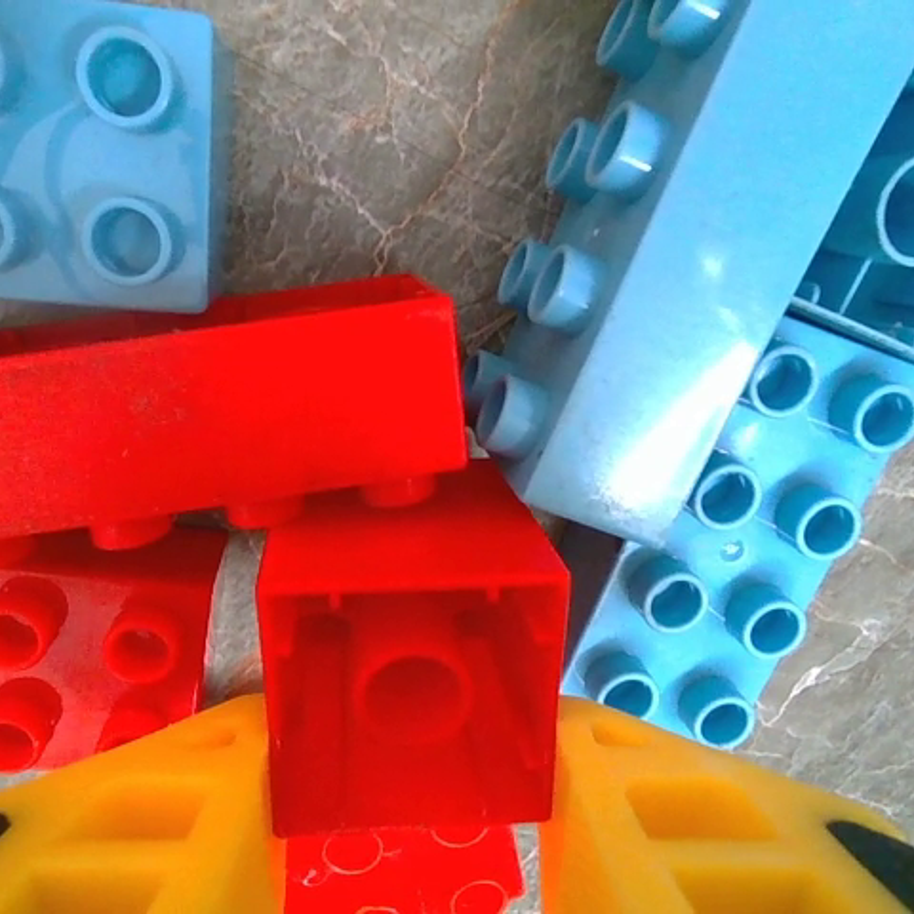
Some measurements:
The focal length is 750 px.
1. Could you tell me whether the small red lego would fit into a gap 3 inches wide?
Yes
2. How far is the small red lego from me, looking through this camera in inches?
3.3 inches
